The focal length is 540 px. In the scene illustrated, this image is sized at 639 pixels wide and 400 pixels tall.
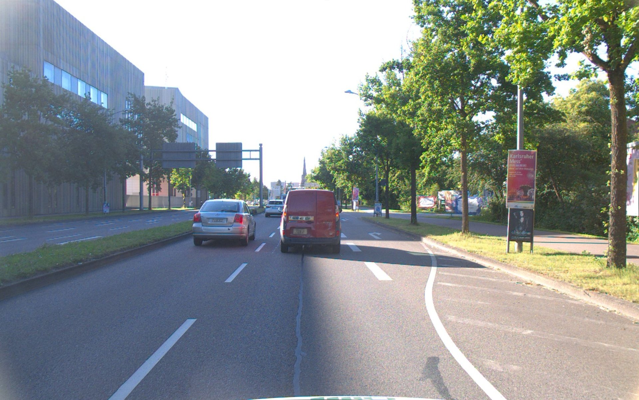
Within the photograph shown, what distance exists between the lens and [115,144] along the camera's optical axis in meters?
47.8

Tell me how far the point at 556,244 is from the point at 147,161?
2382 inches

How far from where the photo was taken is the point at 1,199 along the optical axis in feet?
155

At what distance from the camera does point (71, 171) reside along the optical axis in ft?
150

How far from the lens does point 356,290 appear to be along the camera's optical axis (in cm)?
912

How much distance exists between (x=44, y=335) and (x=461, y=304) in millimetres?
5530

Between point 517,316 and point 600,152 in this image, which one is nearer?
point 517,316

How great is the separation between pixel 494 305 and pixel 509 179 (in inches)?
322

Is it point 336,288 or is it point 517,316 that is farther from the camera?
point 336,288

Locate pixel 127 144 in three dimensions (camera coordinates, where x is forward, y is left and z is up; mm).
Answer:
(58438, 21468, 5420)

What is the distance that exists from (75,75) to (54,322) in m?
63.9

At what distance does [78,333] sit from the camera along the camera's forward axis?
6066 mm

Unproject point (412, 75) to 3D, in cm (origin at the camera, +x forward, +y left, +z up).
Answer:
(1944, -317, 419)

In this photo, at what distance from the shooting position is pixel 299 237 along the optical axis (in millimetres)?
14620

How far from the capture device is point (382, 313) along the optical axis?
732 centimetres

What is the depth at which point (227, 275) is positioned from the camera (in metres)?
10.7

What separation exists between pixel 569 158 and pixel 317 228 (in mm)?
18980

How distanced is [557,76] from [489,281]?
11043mm

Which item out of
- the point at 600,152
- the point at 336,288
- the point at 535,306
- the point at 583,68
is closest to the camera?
the point at 535,306

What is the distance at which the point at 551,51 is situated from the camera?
893cm

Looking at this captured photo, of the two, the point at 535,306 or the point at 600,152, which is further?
the point at 600,152

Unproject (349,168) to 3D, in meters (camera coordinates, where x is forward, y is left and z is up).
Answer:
(67.88, -3.16, 3.35)

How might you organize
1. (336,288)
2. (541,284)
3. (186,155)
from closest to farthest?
(336,288) → (541,284) → (186,155)
